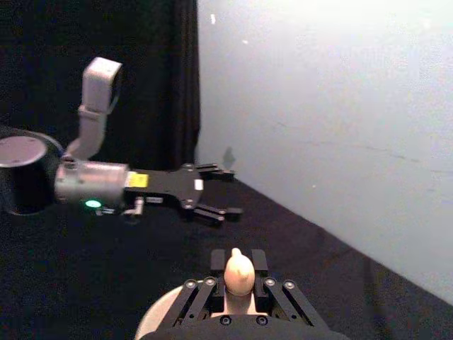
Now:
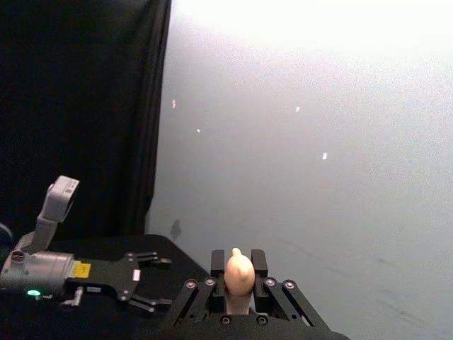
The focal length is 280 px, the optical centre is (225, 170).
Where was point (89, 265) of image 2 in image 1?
[146, 175]
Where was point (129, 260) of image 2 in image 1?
[189, 170]
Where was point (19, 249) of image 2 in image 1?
[69, 154]
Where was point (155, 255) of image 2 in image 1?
[215, 166]
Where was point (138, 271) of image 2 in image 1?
[200, 181]
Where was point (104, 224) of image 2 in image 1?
[154, 161]
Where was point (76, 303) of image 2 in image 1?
[138, 212]
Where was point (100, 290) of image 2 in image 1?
[161, 200]
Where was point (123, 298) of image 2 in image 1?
[188, 206]
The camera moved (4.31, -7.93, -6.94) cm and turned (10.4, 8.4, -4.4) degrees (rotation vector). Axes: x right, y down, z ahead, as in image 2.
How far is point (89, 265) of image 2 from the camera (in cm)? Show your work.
Same point in image 1: (146, 175)
Lens distortion: small
Without the rotation = (146, 175) rotated by (-10.4, -8.4, 4.4) degrees = (95, 220)
Disparity in y = 220 - 265 = -45 px
Pixels from centre = 220 - 170 = 50 px
Depth = (focal length · move down - pixels from centre · move ahead) / disparity = (280 · (-7.93) - 50 · (-6.94)) / (-45) = (-2220.4 - (-347)) / (-45) = -1873.4 / (-45) = 41.6 cm
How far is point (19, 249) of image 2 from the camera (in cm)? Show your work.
Same point in image 1: (69, 154)
Lens distortion: small
Without the rotation = (69, 154) rotated by (-10.4, -8.4, 4.4) degrees = (9, 191)
Disparity in y = 191 - 249 = -58 px
Pixels from centre = 191 - 170 = 21 px
Depth = (focal length · move down - pixels from centre · move ahead) / disparity = (280 · (-7.93) - 21 · (-6.94)) / (-58) = (-2220.4 - (-145.74)) / (-58) = -2074.66 / (-58) = 35.8 cm
